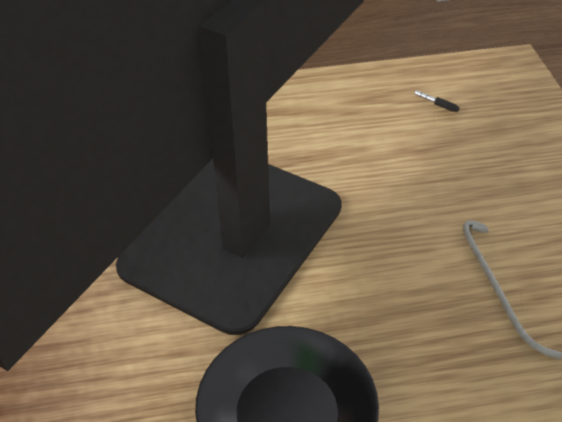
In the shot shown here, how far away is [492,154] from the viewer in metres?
0.89

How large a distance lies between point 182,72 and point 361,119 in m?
0.39

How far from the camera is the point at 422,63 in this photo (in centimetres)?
101.4

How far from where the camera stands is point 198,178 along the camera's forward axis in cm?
85.1

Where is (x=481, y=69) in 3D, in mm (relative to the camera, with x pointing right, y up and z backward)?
(273, 191, -1003)

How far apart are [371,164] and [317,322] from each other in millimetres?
235

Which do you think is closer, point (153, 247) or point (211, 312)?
point (211, 312)

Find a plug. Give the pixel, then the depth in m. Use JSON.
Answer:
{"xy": [439, 102], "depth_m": 0.943}

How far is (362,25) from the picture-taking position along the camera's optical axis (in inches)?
98.16

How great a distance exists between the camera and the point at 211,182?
0.85 metres

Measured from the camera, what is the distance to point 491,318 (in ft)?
2.38

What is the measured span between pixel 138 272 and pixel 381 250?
256mm

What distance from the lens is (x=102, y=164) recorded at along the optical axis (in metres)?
0.54

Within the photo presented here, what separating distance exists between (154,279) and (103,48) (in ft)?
1.03

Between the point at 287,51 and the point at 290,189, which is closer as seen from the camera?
the point at 287,51

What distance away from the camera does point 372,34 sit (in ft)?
8.05

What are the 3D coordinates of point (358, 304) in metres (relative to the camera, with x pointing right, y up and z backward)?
(0.078, -0.094, -0.739)

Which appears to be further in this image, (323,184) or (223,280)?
(323,184)
